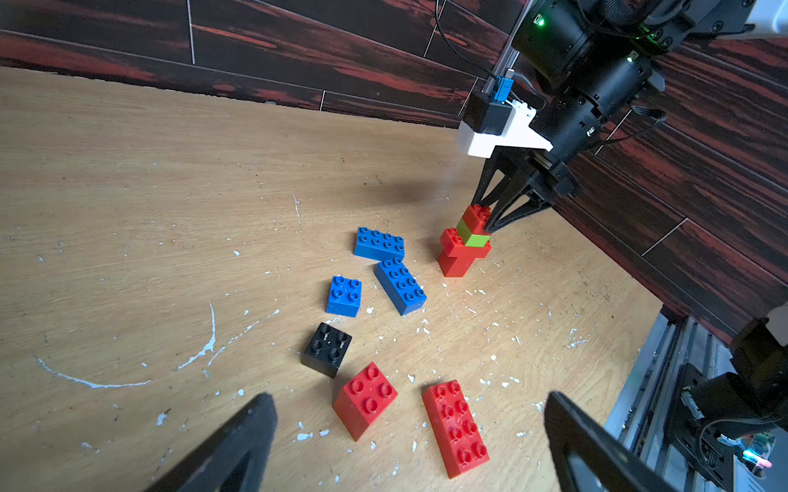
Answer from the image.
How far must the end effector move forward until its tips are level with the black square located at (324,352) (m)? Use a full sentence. Along where the gripper points, the separation between its tips and the black square located at (324,352) is 0.107 m.
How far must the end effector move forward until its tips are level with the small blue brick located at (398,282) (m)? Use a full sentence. Along where the gripper points, the separation between its tips and the small blue brick located at (398,282) is 0.196 m.
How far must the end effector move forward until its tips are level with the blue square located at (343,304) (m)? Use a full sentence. Along where the gripper points, the separation between its tips and the blue square located at (343,304) is 0.157 m.
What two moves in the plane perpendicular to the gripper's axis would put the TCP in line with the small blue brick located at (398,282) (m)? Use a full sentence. Move the gripper 0.002 m to the left and 0.084 m down.
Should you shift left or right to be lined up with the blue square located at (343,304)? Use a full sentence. To bring the tool in line with the blue square located at (343,304), nudge it left.
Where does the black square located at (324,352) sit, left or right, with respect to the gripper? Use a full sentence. Relative to the end effector, the black square located at (324,352) falls on the left.
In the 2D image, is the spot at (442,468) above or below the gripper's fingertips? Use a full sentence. The spot at (442,468) appears below the gripper's fingertips in the 2D image.
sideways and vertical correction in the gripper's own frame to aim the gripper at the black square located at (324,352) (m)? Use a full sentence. It's 0.063 m to the left and 0.091 m down in the gripper's frame.
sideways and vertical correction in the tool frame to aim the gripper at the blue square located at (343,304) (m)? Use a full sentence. The gripper should go 0.056 m to the left and 0.083 m down.
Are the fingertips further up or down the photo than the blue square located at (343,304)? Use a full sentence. The fingertips are further down in the photo.
